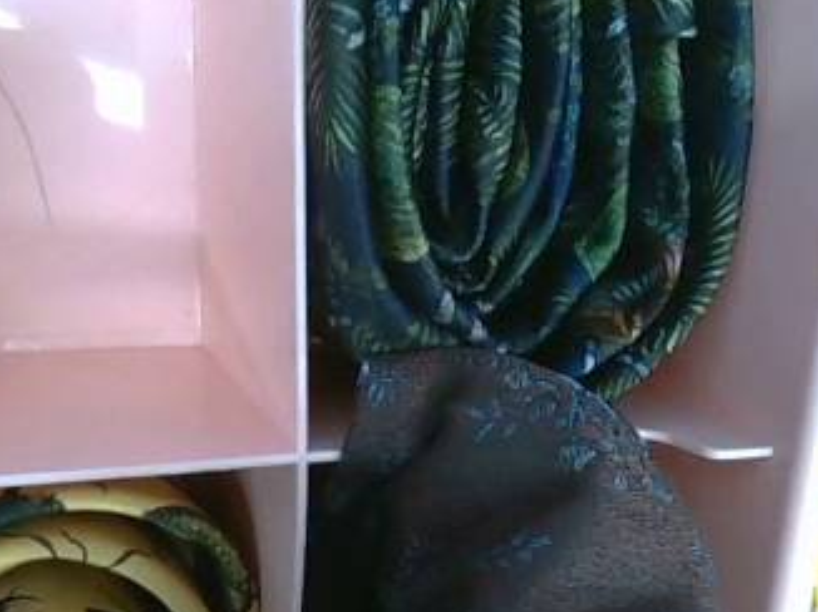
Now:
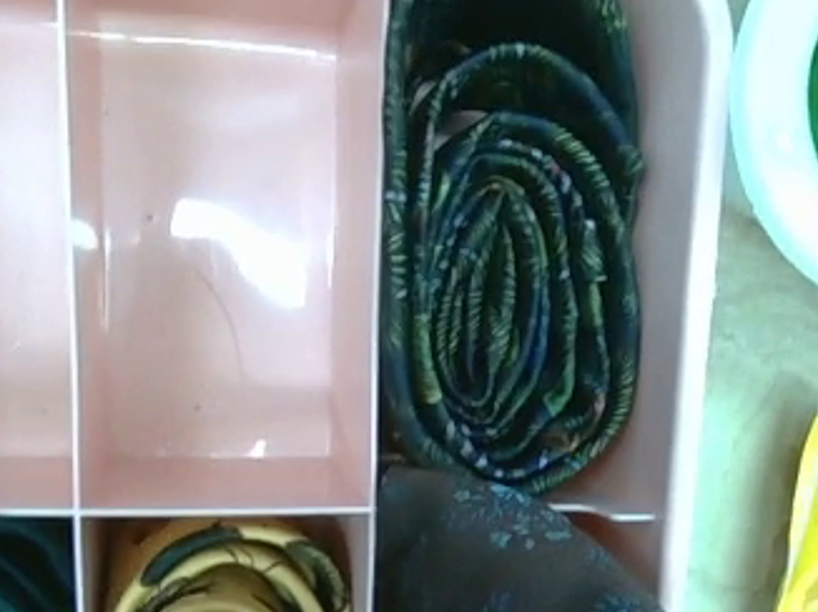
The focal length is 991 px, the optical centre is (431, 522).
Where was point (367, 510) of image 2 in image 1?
[290, 458]
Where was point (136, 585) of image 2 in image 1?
out of view
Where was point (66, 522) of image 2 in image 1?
out of view
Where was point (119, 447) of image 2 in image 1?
out of view
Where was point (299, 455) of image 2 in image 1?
[151, 341]
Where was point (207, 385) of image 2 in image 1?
out of view
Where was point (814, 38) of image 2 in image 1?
out of view
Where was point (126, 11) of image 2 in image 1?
out of view
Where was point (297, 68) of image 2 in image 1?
out of view
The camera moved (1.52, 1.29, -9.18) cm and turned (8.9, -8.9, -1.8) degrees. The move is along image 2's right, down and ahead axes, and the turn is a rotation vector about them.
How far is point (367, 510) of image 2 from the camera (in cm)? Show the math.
In image 1: (290, 458)
Lens distortion: small
Without the rotation = (290, 458) rotated by (-8.9, 8.9, 1.8) degrees = (445, 610)
Shift in y = 610 - 510 = 100 px
Pixels from centre = 610 - 522 = 88 px
Depth = (focal length · move down - pixels from centre · move ahead) / shift = (991 · 1.29 - 88 · (-9.18)) / 100 = (1278.39 - (-807.84)) / 100 = 2086.23 / 100 = 20.9 cm
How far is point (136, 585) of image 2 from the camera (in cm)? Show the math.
In image 1: out of view, so can't triangulate
Estimated depth ≈ 21.0 cm
